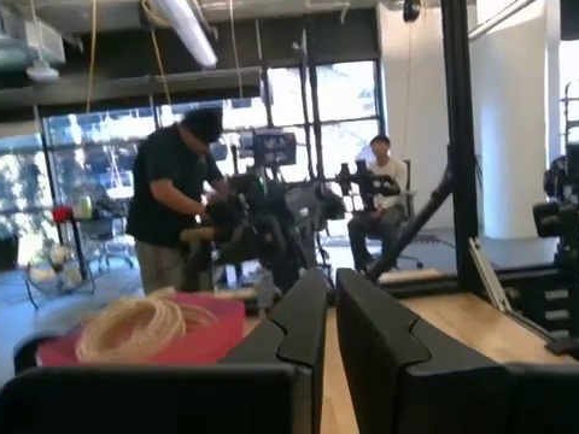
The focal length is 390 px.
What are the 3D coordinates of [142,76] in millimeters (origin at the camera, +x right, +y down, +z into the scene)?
(-1780, -1709, 4780)

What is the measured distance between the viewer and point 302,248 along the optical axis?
747 mm

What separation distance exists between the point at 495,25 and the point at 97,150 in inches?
187.73

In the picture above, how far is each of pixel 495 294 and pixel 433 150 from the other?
14.342 ft

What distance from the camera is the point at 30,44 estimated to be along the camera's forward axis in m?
4.246

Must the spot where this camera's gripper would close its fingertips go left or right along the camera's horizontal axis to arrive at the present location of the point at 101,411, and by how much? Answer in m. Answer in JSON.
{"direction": "left", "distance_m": 0.029}

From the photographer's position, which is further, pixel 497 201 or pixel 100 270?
pixel 100 270

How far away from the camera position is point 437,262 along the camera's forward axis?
146.90 inches

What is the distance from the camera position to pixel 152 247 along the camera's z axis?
197.4 centimetres

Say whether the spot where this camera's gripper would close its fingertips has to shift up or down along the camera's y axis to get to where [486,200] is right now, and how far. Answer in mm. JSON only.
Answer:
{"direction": "up", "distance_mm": 209}

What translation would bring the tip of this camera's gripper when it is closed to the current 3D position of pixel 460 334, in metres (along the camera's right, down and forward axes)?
(0.252, 0.161, 0.485)

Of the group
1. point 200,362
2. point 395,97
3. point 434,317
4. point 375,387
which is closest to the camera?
point 375,387

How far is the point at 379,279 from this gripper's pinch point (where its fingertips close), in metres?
0.750

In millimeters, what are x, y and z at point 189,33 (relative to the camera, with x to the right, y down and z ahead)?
(-1014, -1879, 4010)

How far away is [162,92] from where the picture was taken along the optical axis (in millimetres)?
4813

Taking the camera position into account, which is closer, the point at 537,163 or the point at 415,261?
the point at 415,261

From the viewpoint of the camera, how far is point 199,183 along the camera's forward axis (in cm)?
195.6

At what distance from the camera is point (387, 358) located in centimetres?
6.4

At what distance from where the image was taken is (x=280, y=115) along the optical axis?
4.828m

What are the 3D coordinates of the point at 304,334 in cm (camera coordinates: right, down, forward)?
(0.3, 2.0, 6.8)

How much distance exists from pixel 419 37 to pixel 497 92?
1.113 metres

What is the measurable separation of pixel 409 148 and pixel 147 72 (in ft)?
10.885

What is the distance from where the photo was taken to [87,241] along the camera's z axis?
4.603 metres

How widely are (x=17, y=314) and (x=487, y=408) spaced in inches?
182.86

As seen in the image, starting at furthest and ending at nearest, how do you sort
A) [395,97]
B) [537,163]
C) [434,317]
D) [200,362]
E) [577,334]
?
[395,97] → [537,163] → [577,334] → [434,317] → [200,362]

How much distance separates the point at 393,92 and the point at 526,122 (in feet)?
4.877

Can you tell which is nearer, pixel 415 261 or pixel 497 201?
pixel 415 261
